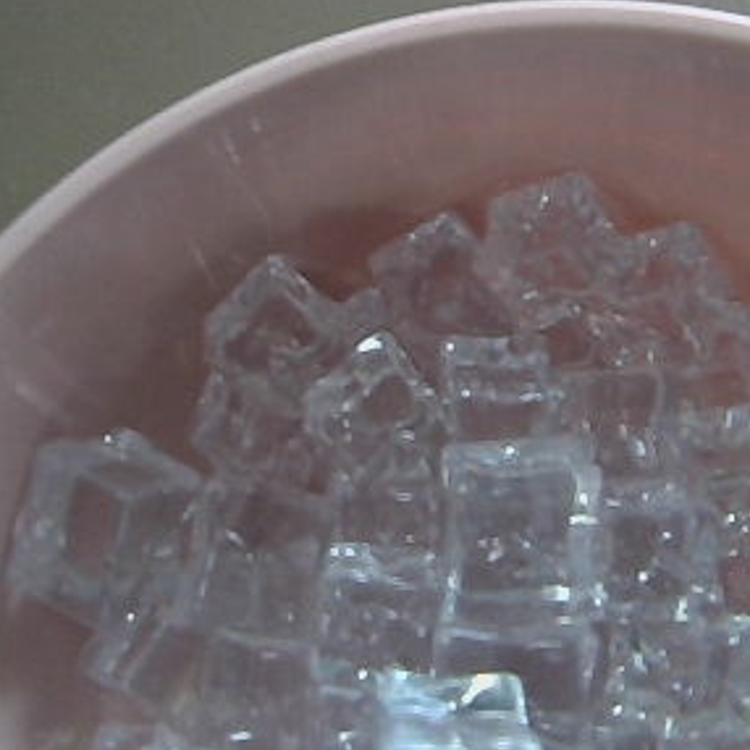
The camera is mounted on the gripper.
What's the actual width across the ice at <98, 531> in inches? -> 1.1 in.
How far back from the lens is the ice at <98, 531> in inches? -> 7.9 in.
